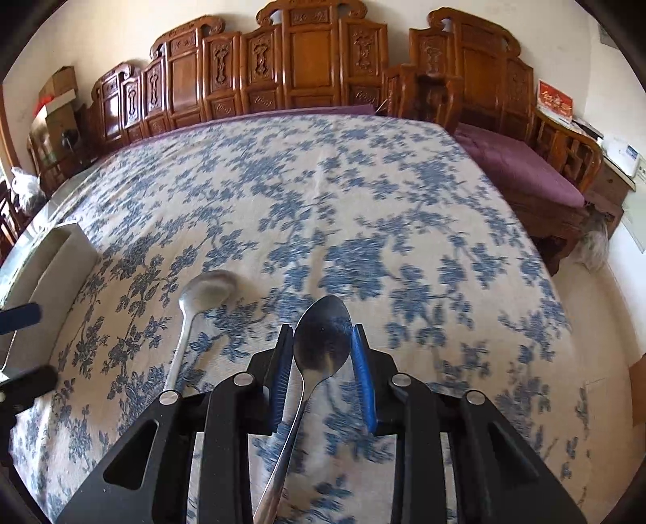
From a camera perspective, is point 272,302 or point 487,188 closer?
point 272,302

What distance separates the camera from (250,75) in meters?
0.890

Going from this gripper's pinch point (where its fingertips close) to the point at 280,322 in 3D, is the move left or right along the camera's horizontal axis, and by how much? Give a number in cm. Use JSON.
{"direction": "left", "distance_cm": 2.8}

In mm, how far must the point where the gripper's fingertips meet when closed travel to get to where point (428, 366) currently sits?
68

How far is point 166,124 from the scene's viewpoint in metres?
1.054

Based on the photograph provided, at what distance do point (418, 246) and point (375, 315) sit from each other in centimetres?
7.9

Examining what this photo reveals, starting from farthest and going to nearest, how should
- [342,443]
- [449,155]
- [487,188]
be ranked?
[449,155] → [487,188] → [342,443]

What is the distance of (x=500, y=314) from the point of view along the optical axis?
0.497ft

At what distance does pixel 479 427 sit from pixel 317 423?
0.090 meters

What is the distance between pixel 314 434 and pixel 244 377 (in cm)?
6.6

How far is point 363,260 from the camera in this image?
193mm

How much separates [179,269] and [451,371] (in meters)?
0.225

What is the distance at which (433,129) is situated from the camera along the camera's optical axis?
1.407ft

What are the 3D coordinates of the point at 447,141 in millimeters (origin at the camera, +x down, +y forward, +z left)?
(-251, 385, -242)

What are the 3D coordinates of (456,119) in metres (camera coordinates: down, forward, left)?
(-0.401, 0.492, -0.356)

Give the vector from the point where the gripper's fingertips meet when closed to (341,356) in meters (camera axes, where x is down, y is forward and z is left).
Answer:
(0.006, -0.007, -0.009)

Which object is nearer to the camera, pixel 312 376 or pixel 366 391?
pixel 366 391

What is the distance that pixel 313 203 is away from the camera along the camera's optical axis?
24.5 cm

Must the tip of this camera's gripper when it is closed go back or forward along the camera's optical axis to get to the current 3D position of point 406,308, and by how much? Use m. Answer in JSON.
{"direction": "forward", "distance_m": 0.033}

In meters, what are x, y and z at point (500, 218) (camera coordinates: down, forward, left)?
(-0.061, 0.227, -0.206)

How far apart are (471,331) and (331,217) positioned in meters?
0.155

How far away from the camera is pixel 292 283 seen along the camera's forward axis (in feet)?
0.591

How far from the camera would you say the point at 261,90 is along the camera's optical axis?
3.087 ft

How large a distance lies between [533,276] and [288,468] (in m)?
0.251

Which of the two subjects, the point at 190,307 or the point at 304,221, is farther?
the point at 304,221

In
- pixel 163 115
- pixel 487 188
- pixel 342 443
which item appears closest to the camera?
pixel 342 443

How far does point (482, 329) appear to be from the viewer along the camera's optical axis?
146 millimetres
